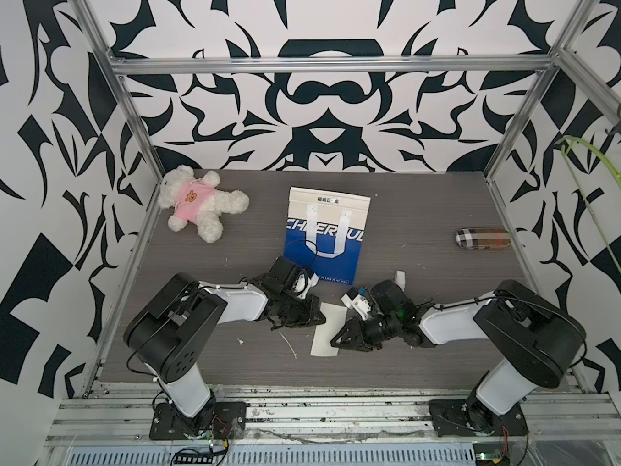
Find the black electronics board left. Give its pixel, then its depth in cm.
(184, 458), 73.6 cm
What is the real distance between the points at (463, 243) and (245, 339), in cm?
66.5
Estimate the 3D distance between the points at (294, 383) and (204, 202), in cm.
56.1
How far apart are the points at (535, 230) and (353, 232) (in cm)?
59.7
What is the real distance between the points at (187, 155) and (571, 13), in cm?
116.2
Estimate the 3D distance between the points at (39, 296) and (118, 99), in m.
0.574
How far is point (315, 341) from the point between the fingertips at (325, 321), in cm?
5.6
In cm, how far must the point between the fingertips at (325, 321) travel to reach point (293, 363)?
12.7
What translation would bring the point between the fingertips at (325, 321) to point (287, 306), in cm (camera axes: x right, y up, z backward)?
-9.1, 6.8, 10.1
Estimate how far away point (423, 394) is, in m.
0.807
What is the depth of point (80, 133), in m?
0.845
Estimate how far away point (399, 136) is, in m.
1.156
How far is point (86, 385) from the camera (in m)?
0.845
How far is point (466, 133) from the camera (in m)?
1.147
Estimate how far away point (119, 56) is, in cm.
93.8
